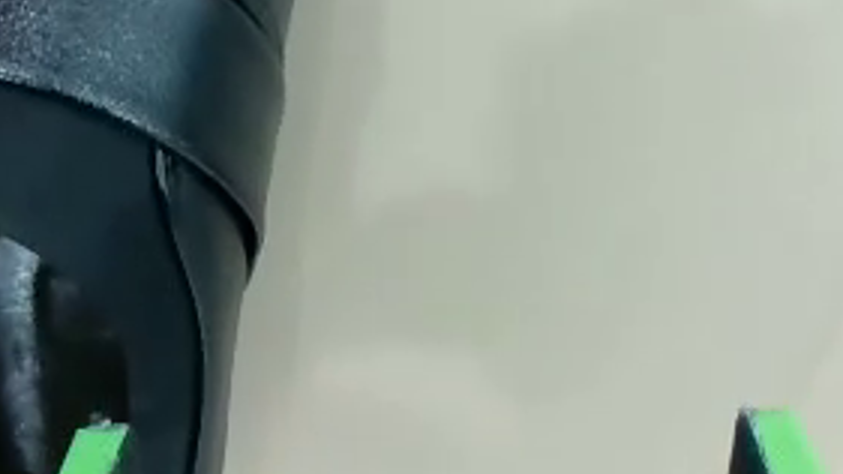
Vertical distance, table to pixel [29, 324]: 0.05 m.
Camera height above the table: 0.21 m.
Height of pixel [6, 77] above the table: 0.09 m.
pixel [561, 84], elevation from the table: 0.00 m.
